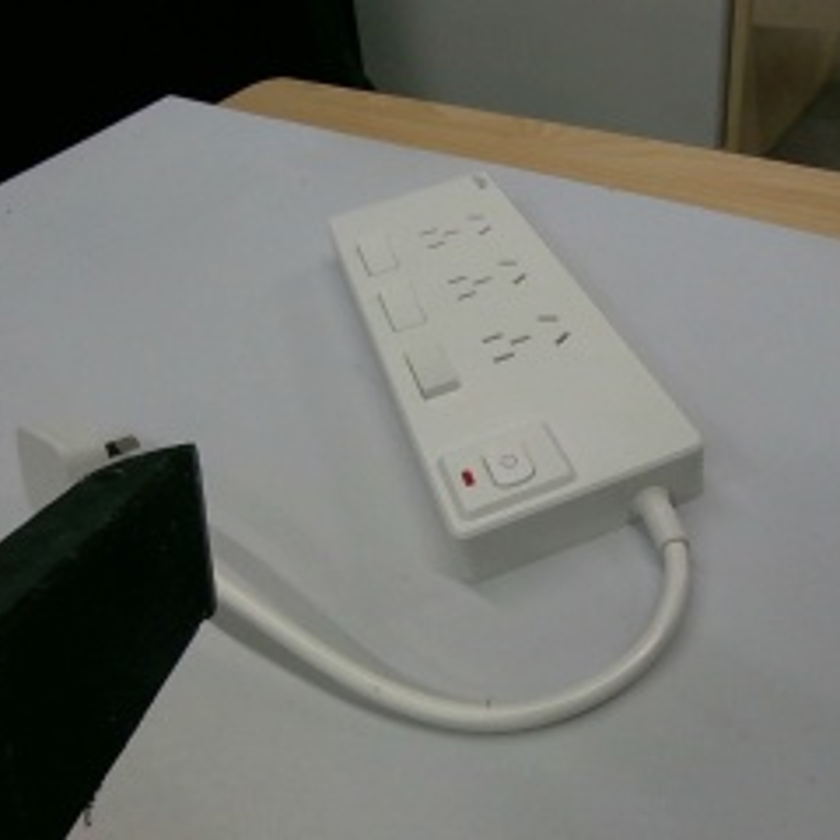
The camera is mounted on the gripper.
For the white power strip at (547, 428), is its width over 5.2 in? Answer yes or no.

no

